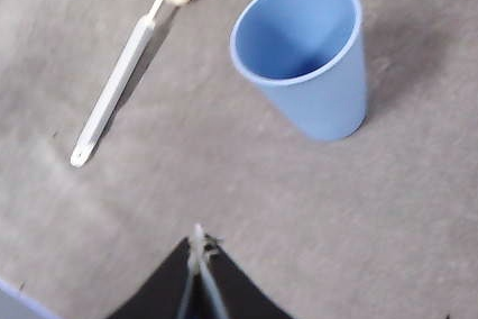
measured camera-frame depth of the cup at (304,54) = 38.5cm
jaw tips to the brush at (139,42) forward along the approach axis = 39.8cm
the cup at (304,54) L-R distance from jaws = right by 8.1cm
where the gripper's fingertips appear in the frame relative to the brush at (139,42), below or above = below
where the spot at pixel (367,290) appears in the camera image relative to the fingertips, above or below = below
